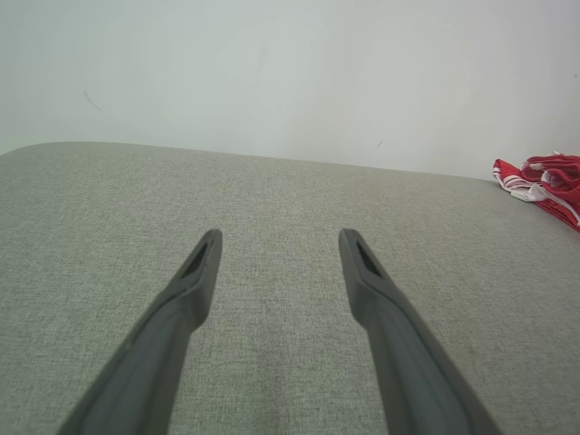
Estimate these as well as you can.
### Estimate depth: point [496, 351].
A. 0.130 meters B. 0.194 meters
B.

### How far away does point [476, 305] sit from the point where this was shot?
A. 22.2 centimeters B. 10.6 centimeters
A.

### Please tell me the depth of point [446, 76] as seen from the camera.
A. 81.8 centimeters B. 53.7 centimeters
B.

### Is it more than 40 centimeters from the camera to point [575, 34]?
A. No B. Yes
B.

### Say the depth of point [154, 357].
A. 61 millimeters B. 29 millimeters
A.

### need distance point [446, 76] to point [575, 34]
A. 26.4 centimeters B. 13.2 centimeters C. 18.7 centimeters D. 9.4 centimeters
A.

